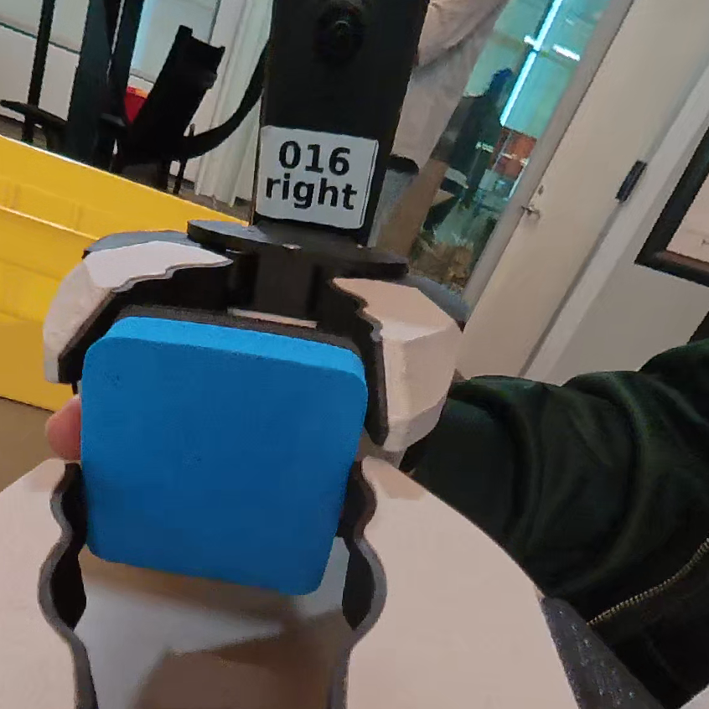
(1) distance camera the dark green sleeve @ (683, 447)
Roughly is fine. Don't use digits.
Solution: three hundred ninety-nine millimetres
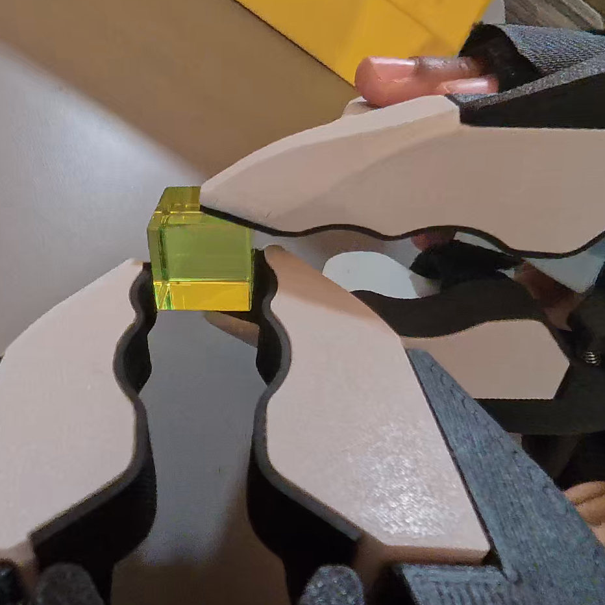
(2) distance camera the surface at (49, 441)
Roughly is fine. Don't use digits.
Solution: seventy-one millimetres
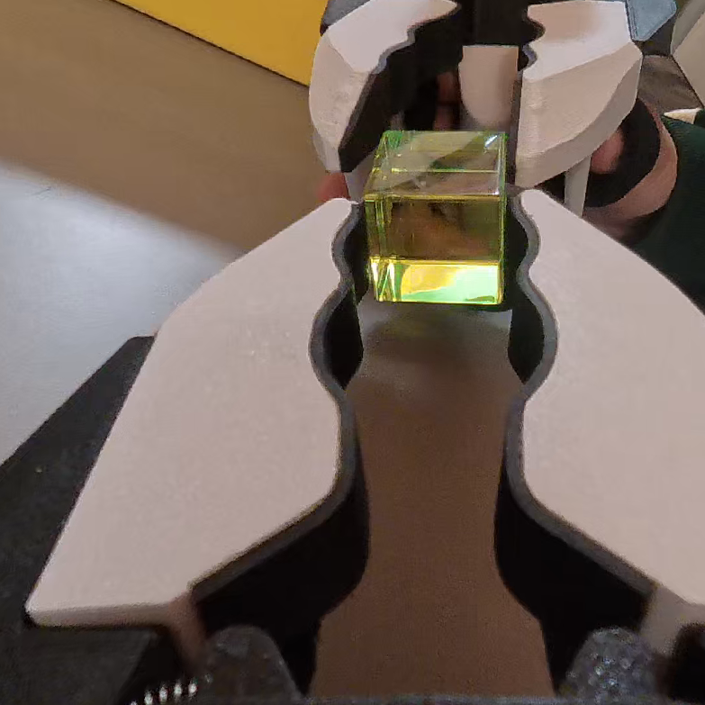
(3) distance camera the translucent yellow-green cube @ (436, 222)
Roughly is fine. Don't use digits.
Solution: one hundred twenty-two millimetres
